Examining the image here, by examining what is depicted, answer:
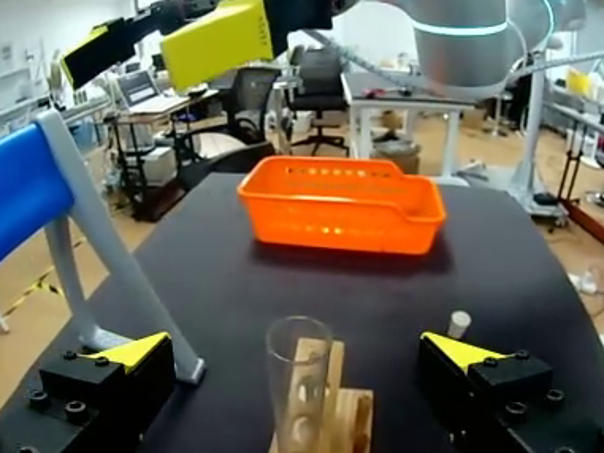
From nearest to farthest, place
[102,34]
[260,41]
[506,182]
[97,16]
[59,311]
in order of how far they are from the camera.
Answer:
[260,41]
[102,34]
[59,311]
[506,182]
[97,16]

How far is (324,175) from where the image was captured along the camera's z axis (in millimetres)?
576

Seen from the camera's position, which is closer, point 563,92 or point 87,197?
point 87,197

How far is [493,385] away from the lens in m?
0.063

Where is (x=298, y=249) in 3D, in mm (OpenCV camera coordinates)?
(-5, 34, 497)

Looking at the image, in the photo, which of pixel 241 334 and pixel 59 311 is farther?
pixel 59 311

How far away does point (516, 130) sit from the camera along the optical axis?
3.916 meters

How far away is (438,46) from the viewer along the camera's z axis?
0.265m

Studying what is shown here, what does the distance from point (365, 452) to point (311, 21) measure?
267 mm

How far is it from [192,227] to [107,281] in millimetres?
178

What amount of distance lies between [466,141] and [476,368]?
396.9 centimetres

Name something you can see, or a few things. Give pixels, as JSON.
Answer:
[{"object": "test tube", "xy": [298, 398]}]

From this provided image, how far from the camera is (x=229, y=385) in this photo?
0.302m

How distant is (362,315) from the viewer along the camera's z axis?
38.0cm

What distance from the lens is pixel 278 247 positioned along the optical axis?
502mm

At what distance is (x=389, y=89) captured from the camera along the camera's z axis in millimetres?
1729

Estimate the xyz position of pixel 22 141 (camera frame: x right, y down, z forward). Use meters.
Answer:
(-0.187, -0.055, 0.163)

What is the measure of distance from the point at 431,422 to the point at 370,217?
27.1cm
